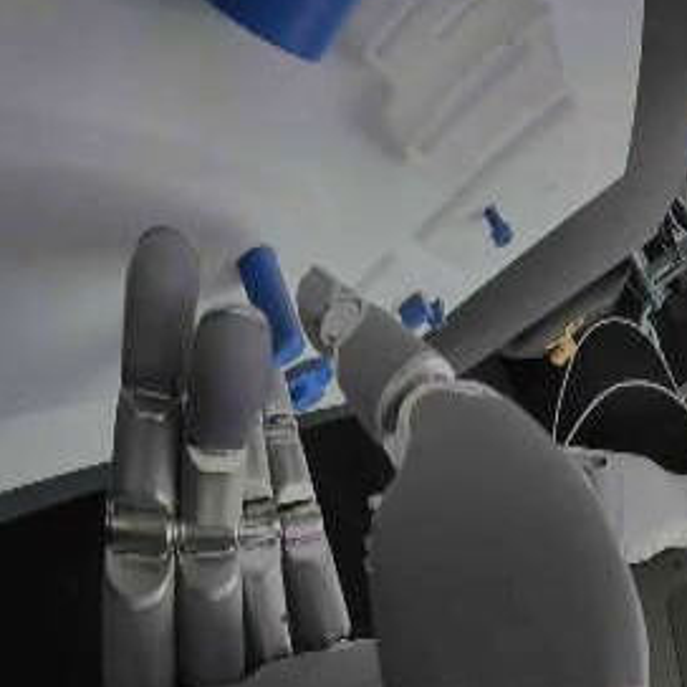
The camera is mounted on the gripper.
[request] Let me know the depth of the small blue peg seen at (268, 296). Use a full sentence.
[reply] The small blue peg seen at (268, 296) has a depth from the camera of 0.128 m.
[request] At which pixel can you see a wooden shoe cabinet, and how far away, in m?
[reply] I can't spot any wooden shoe cabinet.
